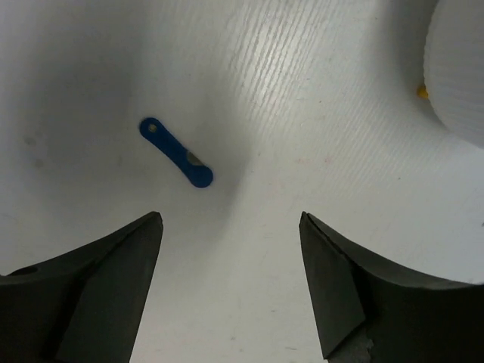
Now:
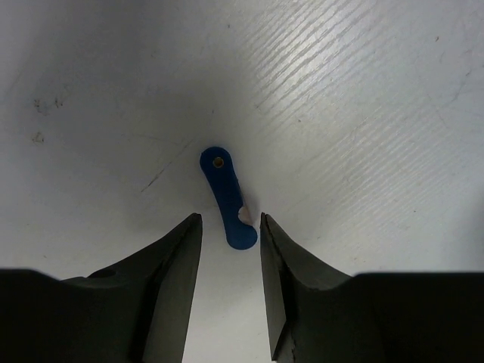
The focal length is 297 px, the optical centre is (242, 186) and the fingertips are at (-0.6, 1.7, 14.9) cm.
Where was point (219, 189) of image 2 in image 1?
[164, 146]
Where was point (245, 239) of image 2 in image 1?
[203, 177]
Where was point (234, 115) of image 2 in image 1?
[146, 91]
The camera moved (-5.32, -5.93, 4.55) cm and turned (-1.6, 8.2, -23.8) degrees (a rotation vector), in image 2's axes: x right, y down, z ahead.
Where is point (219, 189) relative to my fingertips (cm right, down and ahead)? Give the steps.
Same point in image 1: (164, 146)
Lens distortion: small
Corrected for the turn = (164, 146) rotated by (1.6, -8.2, 23.8) degrees = (143, 97)
Parallax in y = 97 − 189 = -92 px
Pixels from centre = 97 − 186 = -89 px
Depth = (focal length × move down − pixels from centre × move ahead) / parallax = (297 × (-5.93) − (-89) × 4.55) / (-92) = (-1761.21 − (-404.95)) / (-92) = -1356.26 / (-92) = 14.7 cm
Right of the camera = (x − centre x) × depth / focal length = (219 − 242) × 14.7 / 297 = -1.1 cm
Down from the camera = (y − centre y) × depth / focal length = (189 − 186) × 14.7 / 297 = 0.1 cm
Offset = (right, down, depth) − fingertips = (-1.1, 0.1, 14.7) − (-0.6, 1.7, 14.9) = (-0.5, -1.6, -0.2) cm
Between the fingers? maybe
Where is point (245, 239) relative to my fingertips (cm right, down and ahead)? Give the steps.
Same point in image 1: (203, 177)
Lens distortion: small
Corrected for the turn = (203, 177) rotated by (1.6, -8.2, 23.8) degrees = (169, 144)
Parallax in y = 144 − 239 = -95 px
Pixels from centre = 144 − 186 = -42 px
Depth = (focal length × move down − pixels from centre × move ahead) / parallax = (297 × (-5.93) − (-42) × 4.55) / (-95) = (-1761.21 − (-191.1)) / (-95) = -1570.11 / (-95) = 16.5 cm
Right of the camera = (x − centre x) × depth / focal length = (245 − 242) × 16.5 / 297 = 0.2 cm
Down from the camera = (y − centre y) × depth / focal length = (239 − 186) × 16.5 / 297 = 2.9 cm
Offset = (right, down, depth) − fingertips = (0.2, 2.9, 16.5) − (-0.6, 1.7, 14.9) = (0.8, 1.2, 1.6) cm
Between the fingers? no
